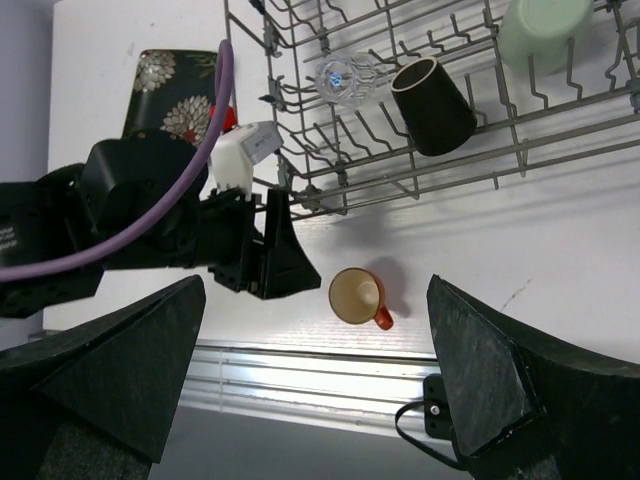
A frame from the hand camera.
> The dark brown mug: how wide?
Approximately 5.9 centimetres.
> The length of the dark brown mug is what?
Approximately 9.4 centimetres.
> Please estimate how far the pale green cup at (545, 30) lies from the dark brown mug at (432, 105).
Approximately 10.5 centimetres.
